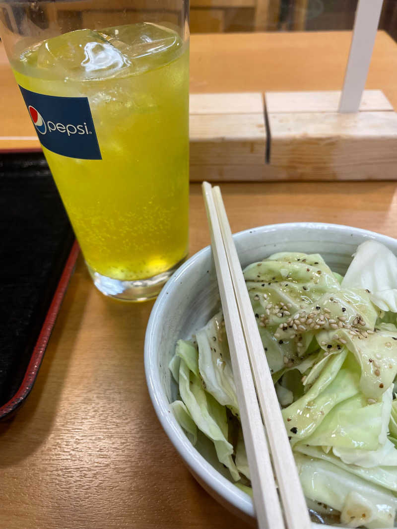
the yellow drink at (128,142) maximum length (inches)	4
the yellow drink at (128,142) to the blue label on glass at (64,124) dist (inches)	1
